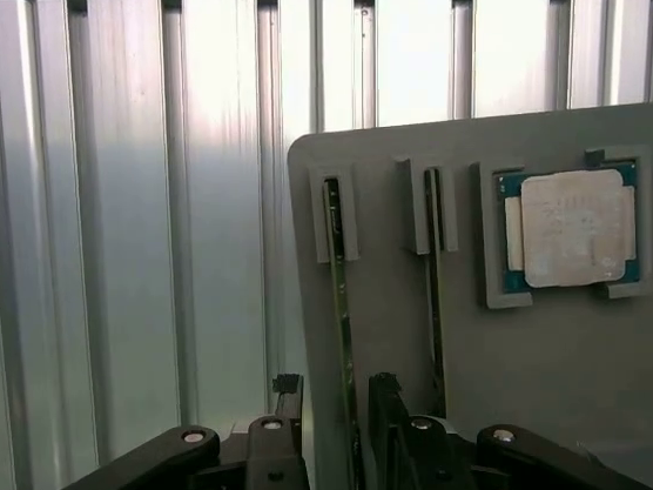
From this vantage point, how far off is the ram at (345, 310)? 19 cm.
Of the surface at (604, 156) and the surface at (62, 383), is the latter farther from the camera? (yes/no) Yes.
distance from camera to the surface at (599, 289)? 19 cm.
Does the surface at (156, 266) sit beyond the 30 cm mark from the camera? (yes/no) No.
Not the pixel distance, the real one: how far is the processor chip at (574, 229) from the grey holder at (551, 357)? 6 cm.
